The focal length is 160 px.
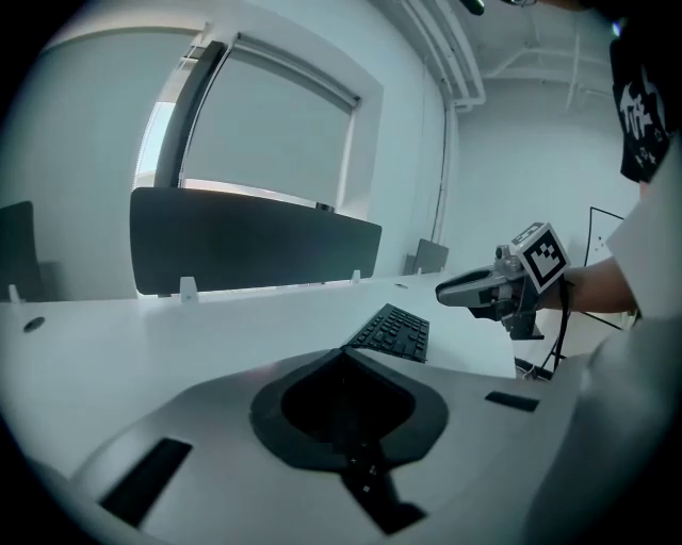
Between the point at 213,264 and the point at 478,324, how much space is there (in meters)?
0.781

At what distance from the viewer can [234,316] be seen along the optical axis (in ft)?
0.931

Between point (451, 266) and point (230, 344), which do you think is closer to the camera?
point (230, 344)

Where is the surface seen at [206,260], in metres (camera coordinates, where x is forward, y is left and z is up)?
(0.298, 0.304, 0.028)

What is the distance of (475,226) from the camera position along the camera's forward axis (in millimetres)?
1322

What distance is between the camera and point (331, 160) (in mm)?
709

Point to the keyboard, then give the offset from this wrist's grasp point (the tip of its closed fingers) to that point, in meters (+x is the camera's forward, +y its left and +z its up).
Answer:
(396, 332), offset (0.192, -0.102, -0.067)

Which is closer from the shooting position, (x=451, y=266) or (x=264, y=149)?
(x=264, y=149)

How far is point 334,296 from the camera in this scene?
479 millimetres

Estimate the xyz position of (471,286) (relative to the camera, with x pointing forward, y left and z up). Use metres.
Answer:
(0.185, -0.178, -0.019)

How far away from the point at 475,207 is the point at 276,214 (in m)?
1.857

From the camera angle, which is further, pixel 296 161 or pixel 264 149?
pixel 296 161

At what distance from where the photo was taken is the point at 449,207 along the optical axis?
1.292m

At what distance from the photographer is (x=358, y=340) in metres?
0.260

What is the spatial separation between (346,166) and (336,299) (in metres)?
0.700

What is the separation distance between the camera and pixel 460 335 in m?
0.350

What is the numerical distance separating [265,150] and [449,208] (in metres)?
1.531

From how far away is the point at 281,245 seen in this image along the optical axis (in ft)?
1.339
